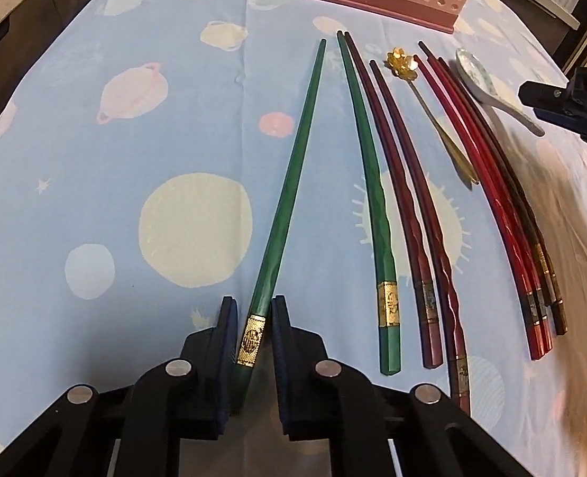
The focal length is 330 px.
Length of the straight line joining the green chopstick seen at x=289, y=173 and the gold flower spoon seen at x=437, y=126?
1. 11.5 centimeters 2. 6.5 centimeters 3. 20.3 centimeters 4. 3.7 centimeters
1
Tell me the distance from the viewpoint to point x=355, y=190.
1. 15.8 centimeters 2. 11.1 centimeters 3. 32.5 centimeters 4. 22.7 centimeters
1
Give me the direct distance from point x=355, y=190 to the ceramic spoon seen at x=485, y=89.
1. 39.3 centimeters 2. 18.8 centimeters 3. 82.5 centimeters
2
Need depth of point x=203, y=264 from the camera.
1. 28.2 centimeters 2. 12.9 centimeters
2
